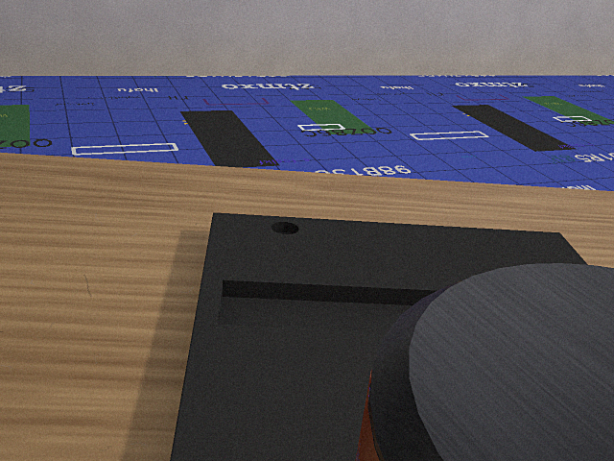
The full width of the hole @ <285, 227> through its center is 1.4 cm.
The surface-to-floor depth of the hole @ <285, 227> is 0.6 cm.
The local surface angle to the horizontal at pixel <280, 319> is 0 deg.
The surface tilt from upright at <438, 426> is 90 deg.
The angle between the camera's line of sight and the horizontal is 27 deg.
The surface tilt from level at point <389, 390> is 45 deg.
